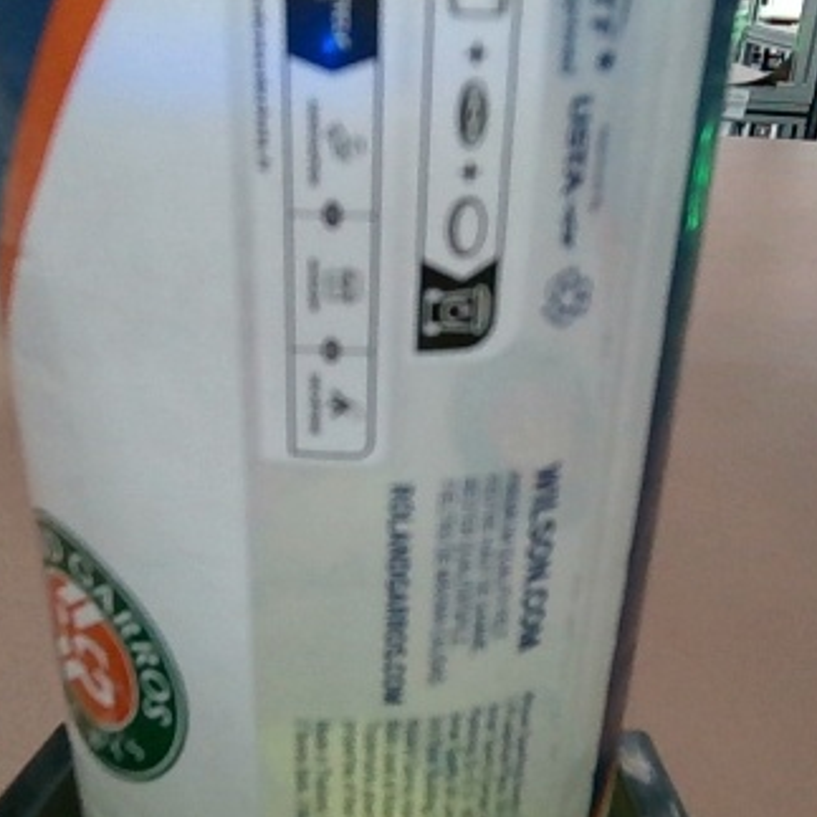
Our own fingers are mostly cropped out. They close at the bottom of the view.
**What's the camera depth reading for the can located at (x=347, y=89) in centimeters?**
7 centimetres.

